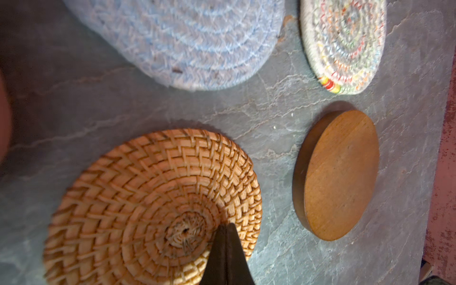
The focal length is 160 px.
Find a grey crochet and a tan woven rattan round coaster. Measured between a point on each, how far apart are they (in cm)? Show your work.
Grey crochet: pixel (200, 45), depth ≈ 7.8 cm
Tan woven rattan round coaster: pixel (143, 210), depth ≈ 7.3 cm
Offset in the image plane ≈ 7.7 cm
Depth offset = 7.8 - 7.3 = 0.5 cm
Total distance = sqrt(offset in the image plane^2 + depth offset^2) = sqrt(7.7^2 + 0.5^2) = 7.7 cm
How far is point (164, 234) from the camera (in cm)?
7.8
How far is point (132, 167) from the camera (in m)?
0.07
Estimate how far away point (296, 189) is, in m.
0.12
